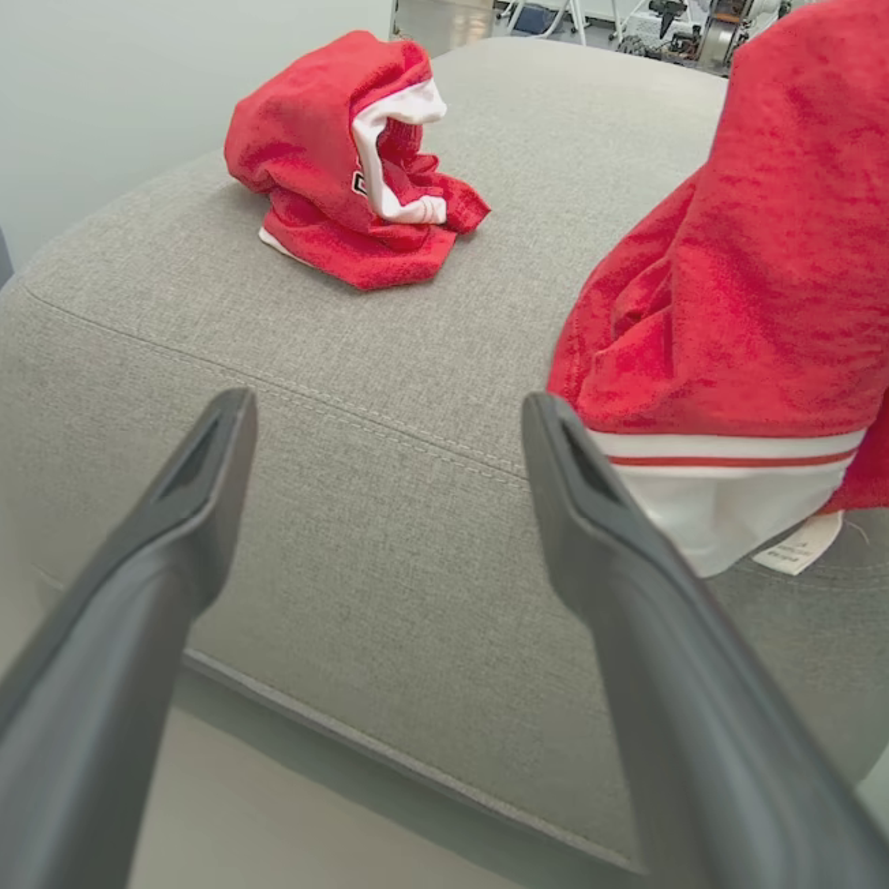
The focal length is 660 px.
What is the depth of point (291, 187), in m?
0.376
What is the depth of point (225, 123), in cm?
94.9
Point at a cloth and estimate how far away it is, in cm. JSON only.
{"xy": [371, 216], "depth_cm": 35.8}
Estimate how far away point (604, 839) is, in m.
0.367
